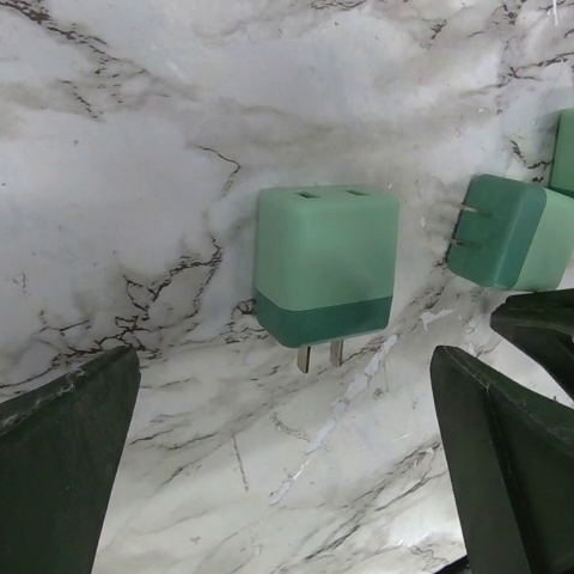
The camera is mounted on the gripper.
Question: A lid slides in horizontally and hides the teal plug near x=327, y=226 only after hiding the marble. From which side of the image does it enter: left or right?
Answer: left

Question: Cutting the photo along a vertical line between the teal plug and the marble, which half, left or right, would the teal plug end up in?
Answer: right

